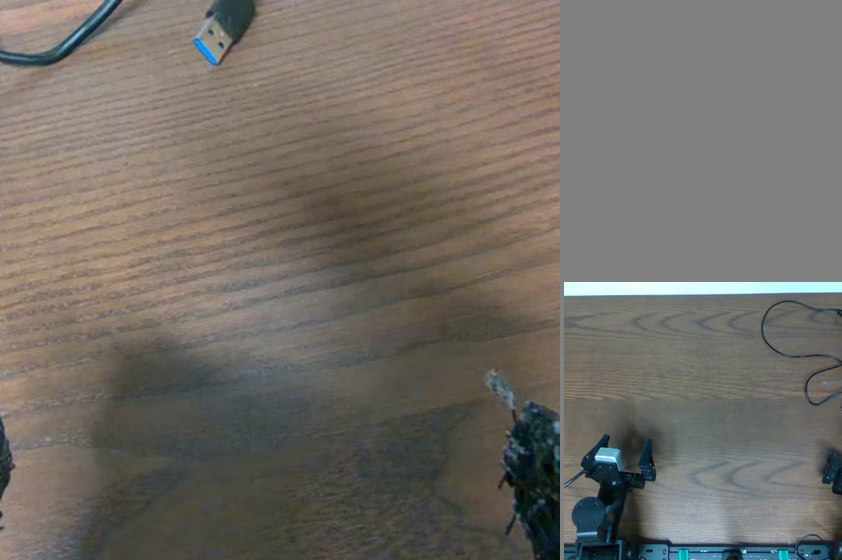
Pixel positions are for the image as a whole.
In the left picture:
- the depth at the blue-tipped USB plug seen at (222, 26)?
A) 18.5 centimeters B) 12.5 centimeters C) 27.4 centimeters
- A)
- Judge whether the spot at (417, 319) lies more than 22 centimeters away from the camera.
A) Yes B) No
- B)
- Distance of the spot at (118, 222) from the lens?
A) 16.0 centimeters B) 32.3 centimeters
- A)
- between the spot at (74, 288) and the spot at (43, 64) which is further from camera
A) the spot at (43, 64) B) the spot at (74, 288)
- A)
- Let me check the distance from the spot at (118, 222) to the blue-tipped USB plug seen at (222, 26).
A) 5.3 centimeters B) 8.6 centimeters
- B)
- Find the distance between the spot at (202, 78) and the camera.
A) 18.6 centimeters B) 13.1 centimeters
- A)
